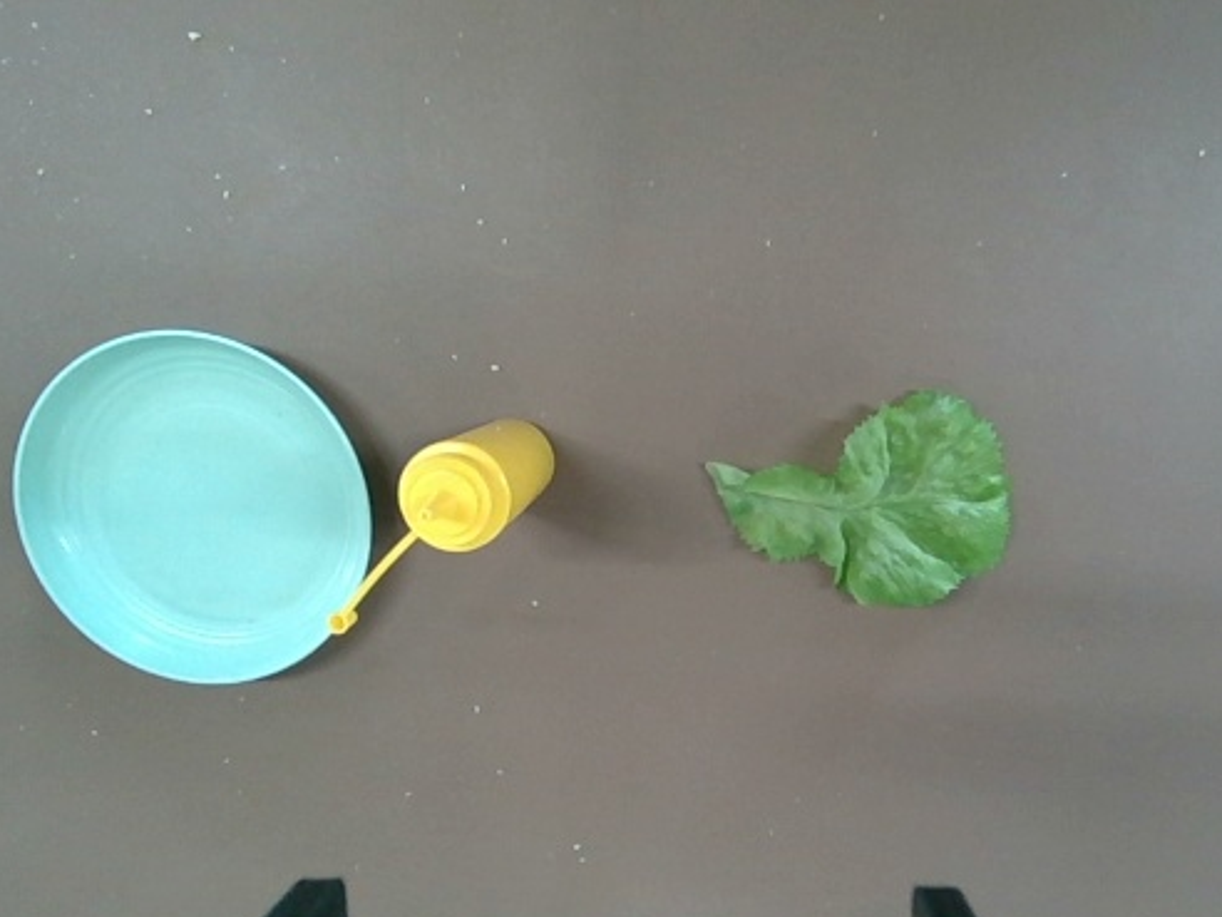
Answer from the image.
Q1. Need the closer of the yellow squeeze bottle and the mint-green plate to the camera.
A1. the yellow squeeze bottle

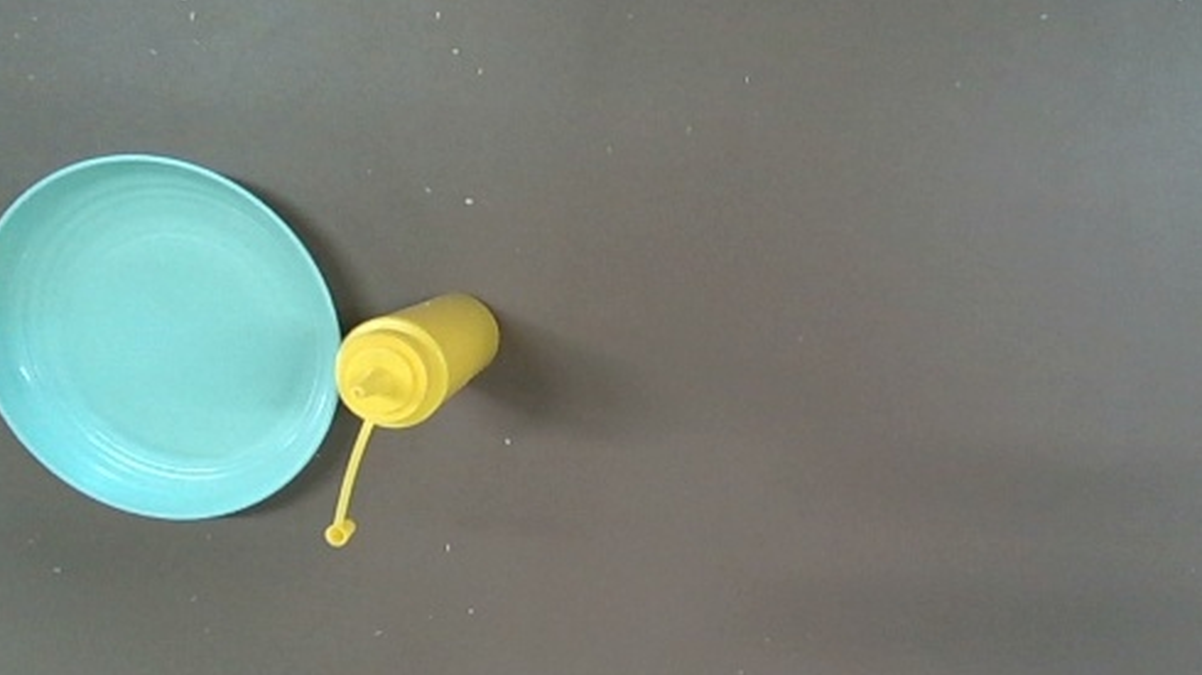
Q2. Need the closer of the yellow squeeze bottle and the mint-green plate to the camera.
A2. the yellow squeeze bottle

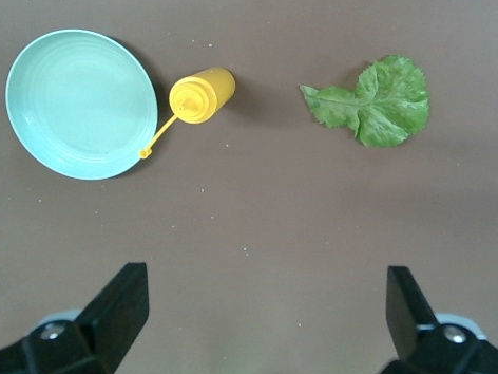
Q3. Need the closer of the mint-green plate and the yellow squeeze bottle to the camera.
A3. the yellow squeeze bottle

